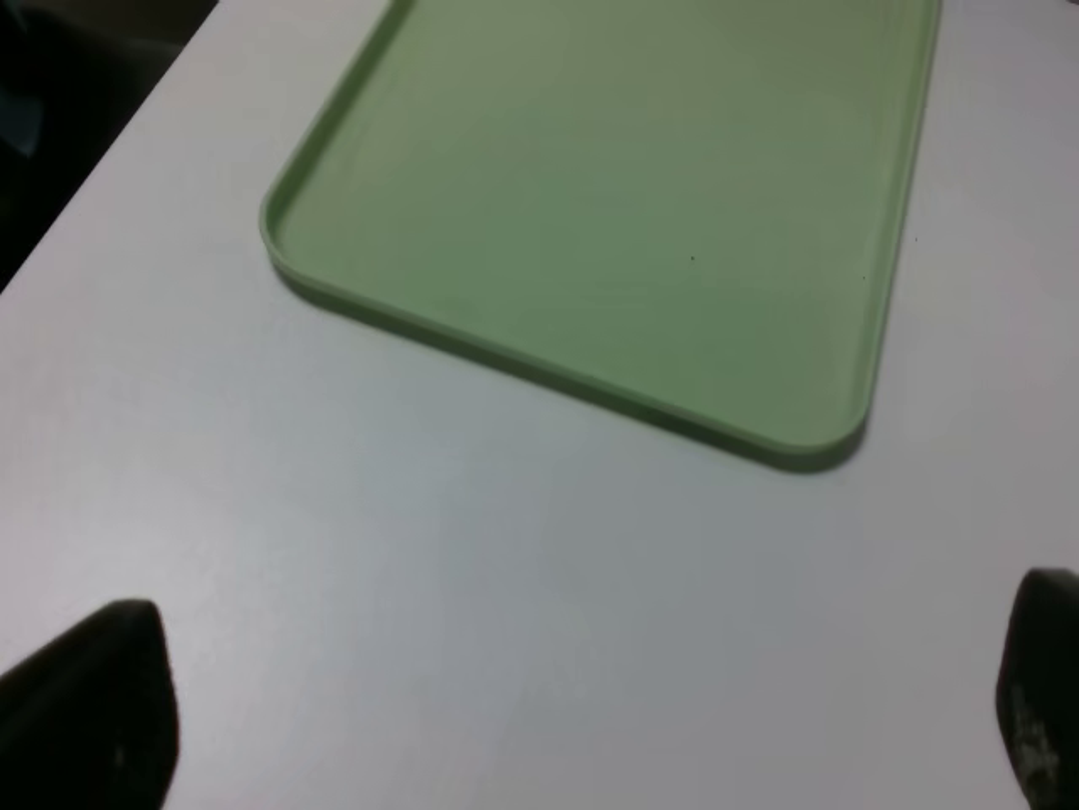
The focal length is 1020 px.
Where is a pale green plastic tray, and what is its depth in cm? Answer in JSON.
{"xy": [634, 203], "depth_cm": 45.8}
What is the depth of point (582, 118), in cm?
48.1
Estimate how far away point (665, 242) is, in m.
0.448
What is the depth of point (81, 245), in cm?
41.6
